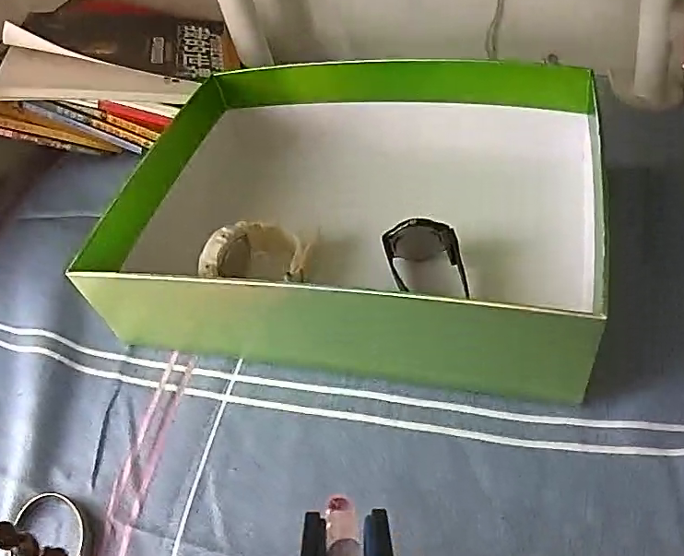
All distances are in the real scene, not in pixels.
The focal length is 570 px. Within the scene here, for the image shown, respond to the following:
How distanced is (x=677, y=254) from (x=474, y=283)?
5.10 inches

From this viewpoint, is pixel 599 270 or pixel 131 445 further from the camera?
pixel 131 445

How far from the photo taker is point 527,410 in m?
0.262

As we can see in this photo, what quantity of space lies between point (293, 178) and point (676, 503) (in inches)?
12.69

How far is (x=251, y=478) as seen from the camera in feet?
0.884

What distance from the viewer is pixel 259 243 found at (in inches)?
13.68

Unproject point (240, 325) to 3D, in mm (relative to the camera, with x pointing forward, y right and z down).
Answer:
(286, -52, 23)

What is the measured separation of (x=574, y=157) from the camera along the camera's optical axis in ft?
1.189

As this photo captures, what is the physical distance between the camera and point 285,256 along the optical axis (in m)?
0.348

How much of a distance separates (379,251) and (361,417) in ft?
0.364

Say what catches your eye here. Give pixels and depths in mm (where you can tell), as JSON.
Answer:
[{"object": "box", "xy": [358, 339], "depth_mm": 266}, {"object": "brown bracelet", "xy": [17, 538]}]

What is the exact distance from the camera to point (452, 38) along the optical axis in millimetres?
510

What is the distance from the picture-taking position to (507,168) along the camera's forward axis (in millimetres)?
377

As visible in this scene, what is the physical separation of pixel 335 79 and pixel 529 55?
0.227 m

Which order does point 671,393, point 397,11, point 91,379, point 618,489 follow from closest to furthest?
1. point 618,489
2. point 671,393
3. point 91,379
4. point 397,11

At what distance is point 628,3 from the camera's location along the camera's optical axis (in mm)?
421

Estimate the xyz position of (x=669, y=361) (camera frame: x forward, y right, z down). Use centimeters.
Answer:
(26.1, 17.2, 3.7)

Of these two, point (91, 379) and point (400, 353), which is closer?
point (400, 353)
